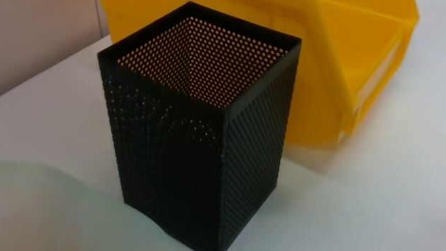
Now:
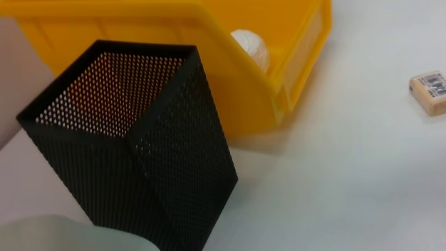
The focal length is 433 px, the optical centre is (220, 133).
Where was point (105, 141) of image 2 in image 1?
[196, 108]
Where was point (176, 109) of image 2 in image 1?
[265, 97]
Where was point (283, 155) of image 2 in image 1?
[327, 176]
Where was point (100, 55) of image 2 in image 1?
[186, 18]
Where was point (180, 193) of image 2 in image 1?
[236, 185]
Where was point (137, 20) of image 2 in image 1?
out of view
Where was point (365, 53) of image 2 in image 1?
[423, 99]
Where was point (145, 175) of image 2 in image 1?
[220, 156]
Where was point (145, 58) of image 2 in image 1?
[236, 35]
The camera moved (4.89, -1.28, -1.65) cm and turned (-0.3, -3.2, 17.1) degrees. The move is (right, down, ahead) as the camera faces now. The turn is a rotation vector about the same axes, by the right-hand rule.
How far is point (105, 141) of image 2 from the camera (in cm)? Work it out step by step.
In image 1: (196, 108)
Lens distortion: small
With the camera's turn undone = (196, 108) rotated by (0.3, 3.2, -17.1) degrees = (213, 110)
Parallax in x = 213 − 105 = 108 px
Pixels from centre = 213 − 220 = -7 px
Depth = (focal length × move right − pixels from centre × move ahead) ÷ parallax = (433 × 4.89 − (-7) × (-1.65)) ÷ 108 = (2117.37 − 11.55) ÷ 108 = 2105.82 ÷ 108 = 19.5 cm
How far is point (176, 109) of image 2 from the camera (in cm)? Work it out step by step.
In image 1: (265, 97)
Lens distortion: small
With the camera's turn undone = (265, 97) rotated by (0.3, 3.2, -17.1) degrees = (276, 79)
Parallax in x = 276 − 176 = 100 px
Pixels from centre = 276 − 220 = 56 px
Depth = (focal length × move right − pixels from centre × move ahead) ÷ parallax = (433 × 4.89 − 56 × (-1.65)) ÷ 100 = (2117.37 − (-92.4)) ÷ 100 = 2209.77 ÷ 100 = 22.1 cm
